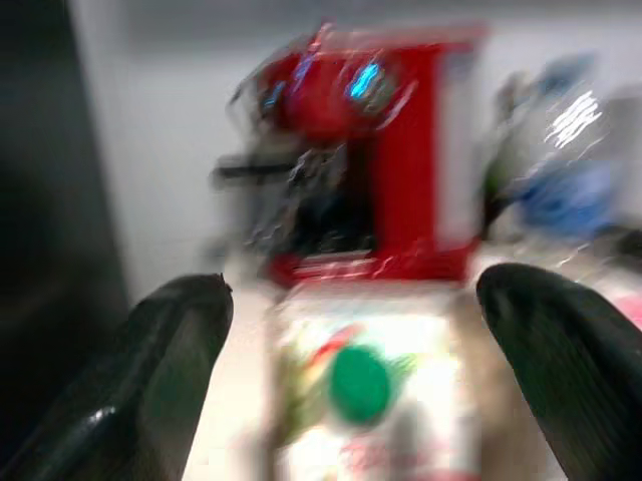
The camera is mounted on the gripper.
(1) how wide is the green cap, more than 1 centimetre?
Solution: yep
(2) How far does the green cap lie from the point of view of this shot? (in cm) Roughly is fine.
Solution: 16 centimetres
